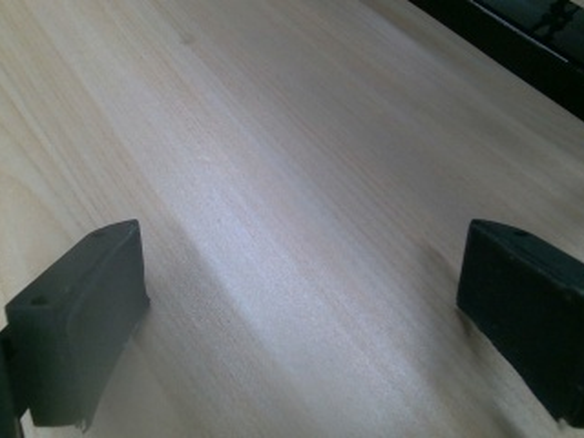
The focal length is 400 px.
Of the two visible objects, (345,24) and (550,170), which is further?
(345,24)

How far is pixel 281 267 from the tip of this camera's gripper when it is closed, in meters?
0.01

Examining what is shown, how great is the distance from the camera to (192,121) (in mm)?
129

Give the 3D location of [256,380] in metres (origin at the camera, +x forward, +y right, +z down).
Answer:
(0.093, -0.008, 0.038)

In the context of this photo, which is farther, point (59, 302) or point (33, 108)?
point (33, 108)

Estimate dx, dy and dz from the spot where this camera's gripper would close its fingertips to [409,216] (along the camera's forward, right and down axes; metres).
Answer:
(0.003, 0.032, -0.007)

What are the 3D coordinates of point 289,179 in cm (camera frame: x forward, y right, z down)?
(12.0, -0.1, -1.2)

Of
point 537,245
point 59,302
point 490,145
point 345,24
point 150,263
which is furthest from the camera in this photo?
point 345,24

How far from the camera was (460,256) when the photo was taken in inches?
4.33

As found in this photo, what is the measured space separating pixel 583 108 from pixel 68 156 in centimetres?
16.5

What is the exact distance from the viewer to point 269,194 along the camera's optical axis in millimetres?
117

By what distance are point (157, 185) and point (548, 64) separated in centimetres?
13.2

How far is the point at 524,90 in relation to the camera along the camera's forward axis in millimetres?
140

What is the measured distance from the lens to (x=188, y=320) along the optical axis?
0.323 feet

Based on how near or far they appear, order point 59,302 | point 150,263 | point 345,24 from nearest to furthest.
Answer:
1. point 59,302
2. point 150,263
3. point 345,24

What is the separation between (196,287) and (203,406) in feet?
0.09

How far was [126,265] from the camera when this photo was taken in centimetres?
7.6

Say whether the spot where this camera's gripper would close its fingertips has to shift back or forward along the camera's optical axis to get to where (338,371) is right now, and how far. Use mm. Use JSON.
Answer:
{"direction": "back", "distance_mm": 18}

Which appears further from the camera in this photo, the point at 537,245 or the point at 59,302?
the point at 537,245

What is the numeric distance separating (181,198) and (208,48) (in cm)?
6.6

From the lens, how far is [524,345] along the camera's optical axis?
7.4 cm

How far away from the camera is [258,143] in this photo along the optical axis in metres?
0.13

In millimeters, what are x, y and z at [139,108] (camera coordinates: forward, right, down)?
(131, -52, -38)

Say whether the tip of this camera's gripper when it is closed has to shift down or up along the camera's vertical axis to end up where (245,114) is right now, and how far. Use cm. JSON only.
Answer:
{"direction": "up", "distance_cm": 4.1}

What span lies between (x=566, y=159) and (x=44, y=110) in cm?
17.0

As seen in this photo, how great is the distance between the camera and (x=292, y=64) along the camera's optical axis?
14.3cm

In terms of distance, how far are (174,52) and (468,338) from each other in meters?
0.13
